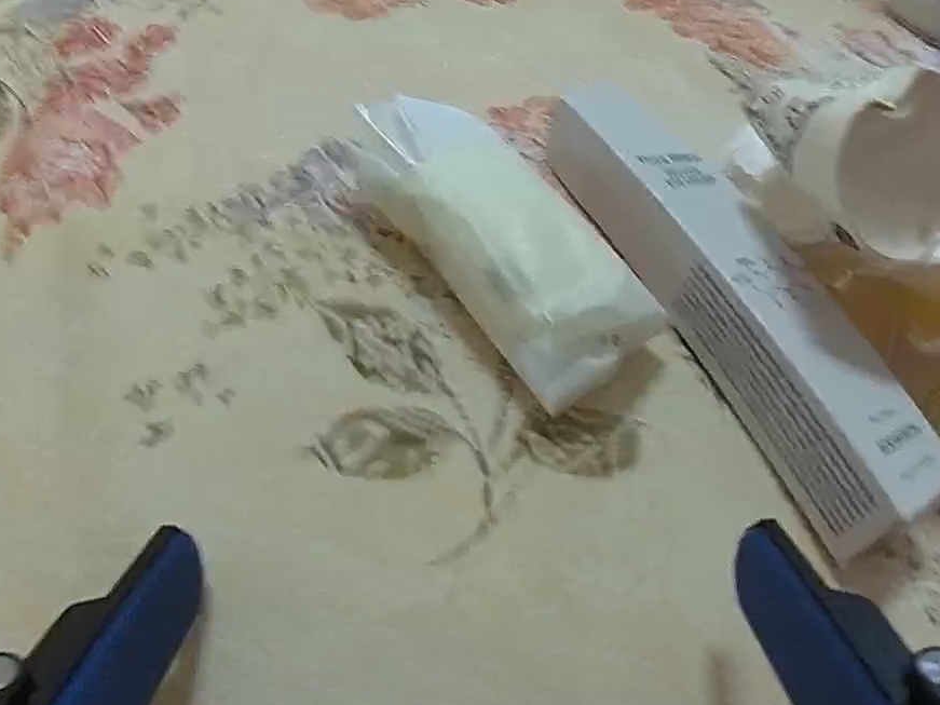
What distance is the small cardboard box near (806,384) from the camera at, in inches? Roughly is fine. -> 6 in, roughly.
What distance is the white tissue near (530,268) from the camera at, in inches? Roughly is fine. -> 6 in, roughly.
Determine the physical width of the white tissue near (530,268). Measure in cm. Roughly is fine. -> About 4 cm.
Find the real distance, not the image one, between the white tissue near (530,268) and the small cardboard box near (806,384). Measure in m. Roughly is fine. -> Roughly 0.07 m in a straight line.
